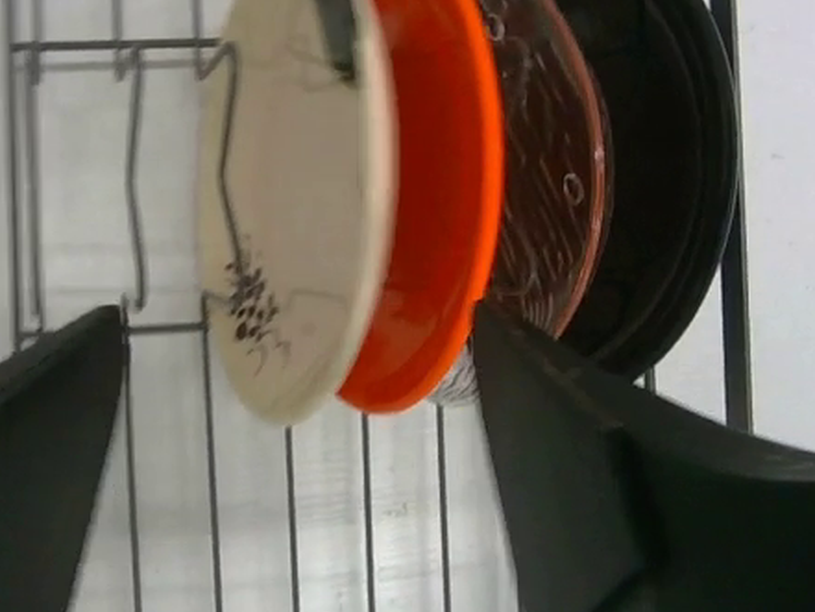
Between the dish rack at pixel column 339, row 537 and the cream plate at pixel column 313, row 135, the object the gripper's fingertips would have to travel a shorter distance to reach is the cream plate.
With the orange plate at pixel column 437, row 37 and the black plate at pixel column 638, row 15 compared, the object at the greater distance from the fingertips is the black plate.
